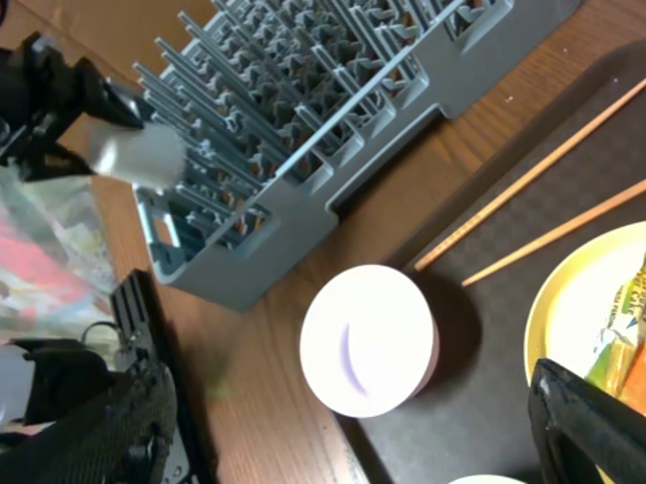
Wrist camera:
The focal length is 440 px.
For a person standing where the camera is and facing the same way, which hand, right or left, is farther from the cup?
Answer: right
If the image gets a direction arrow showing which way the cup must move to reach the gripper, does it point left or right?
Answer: right
